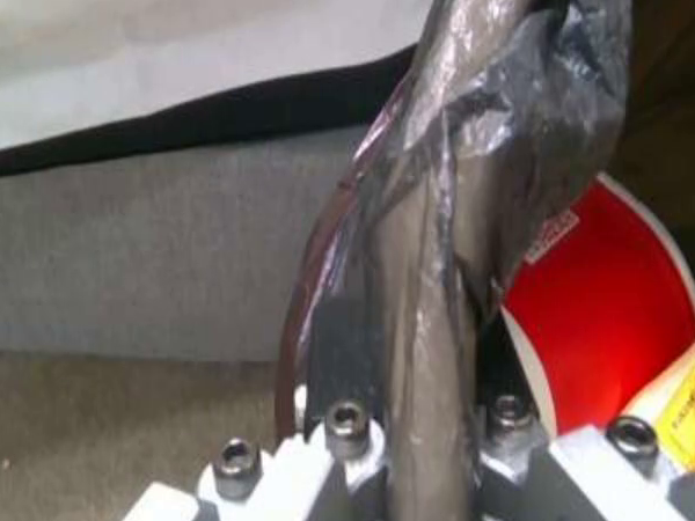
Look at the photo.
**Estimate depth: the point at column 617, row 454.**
Roughly 3.4 in from the viewpoint.

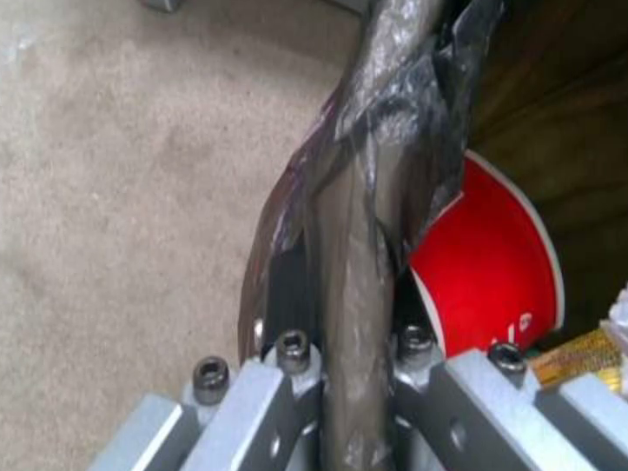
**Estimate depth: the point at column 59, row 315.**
Roughly 15.8 in from the viewpoint.

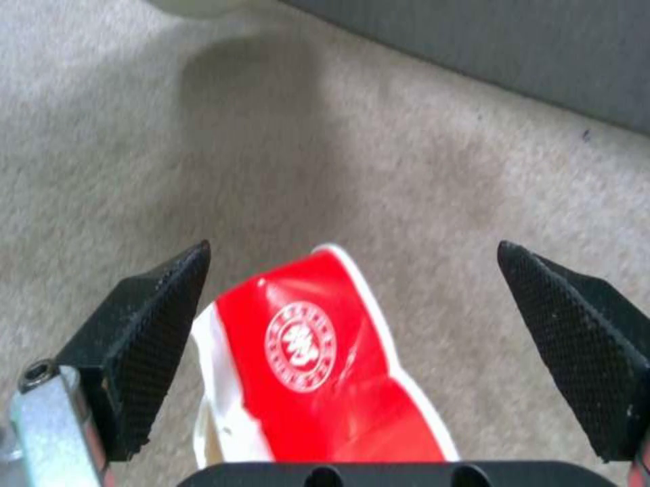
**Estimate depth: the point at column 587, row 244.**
Roughly 13.7 in from the viewpoint.

